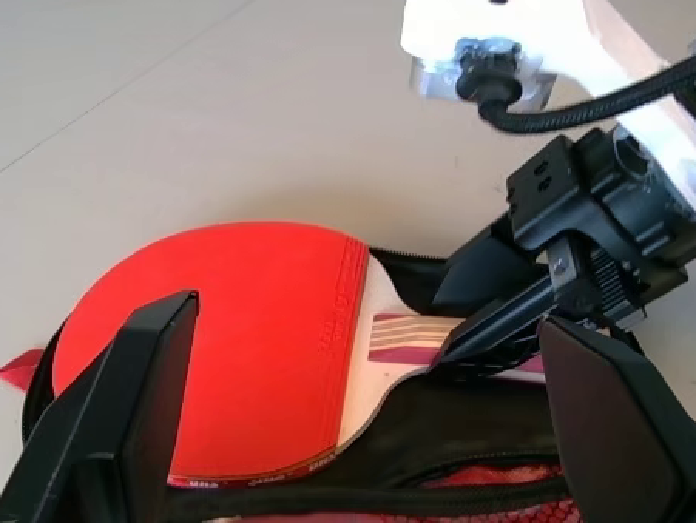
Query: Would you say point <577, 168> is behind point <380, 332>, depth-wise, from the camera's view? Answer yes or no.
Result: no
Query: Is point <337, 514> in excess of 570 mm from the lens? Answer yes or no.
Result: no
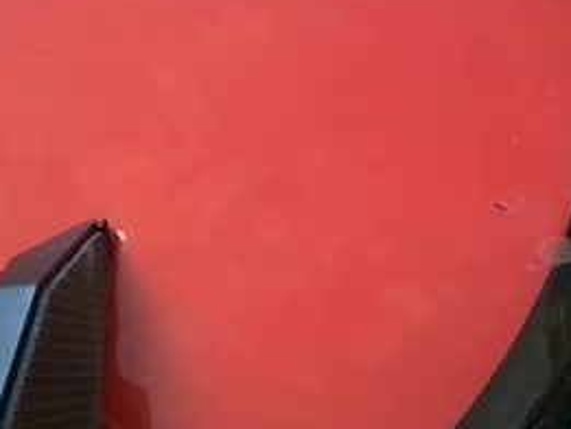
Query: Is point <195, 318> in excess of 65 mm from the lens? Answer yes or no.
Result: yes
